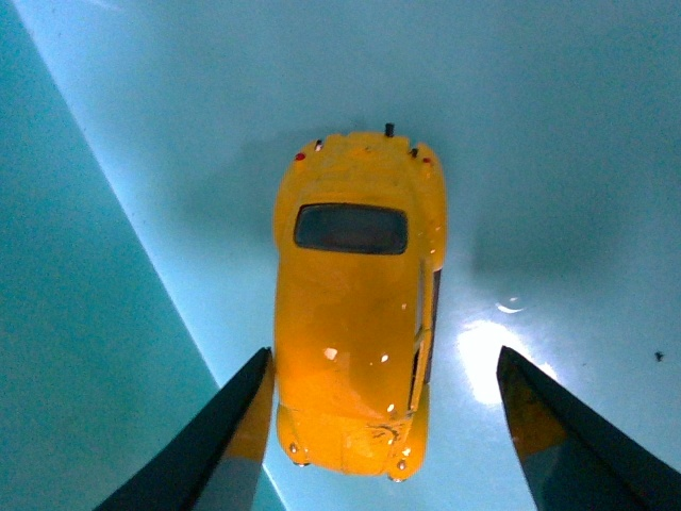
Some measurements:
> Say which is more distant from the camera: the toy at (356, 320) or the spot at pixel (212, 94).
spot at pixel (212, 94)
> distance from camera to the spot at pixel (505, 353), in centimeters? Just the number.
9.2
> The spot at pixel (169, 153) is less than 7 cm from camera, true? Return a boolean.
False
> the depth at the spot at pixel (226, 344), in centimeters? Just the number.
15.4
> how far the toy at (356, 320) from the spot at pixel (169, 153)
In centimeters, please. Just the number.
9.0
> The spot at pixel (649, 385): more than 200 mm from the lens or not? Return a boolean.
False
